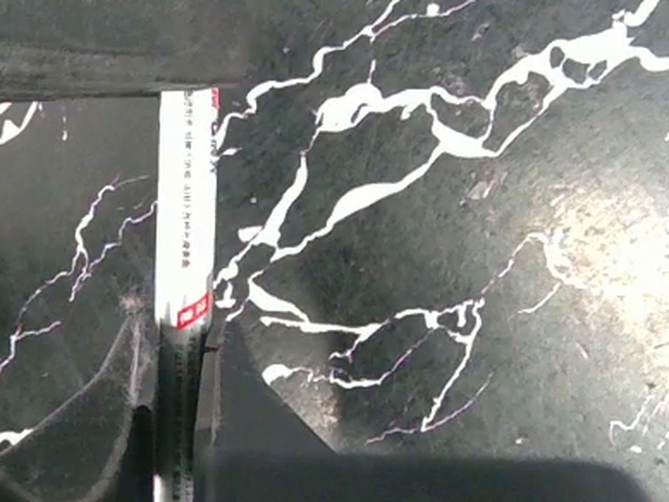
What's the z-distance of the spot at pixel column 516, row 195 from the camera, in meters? About 0.222m
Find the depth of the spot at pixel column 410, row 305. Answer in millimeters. About 227mm
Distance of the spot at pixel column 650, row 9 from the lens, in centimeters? About 21.8cm
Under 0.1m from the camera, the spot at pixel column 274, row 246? No
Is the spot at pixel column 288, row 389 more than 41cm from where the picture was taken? No
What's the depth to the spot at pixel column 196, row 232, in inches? About 5.0in
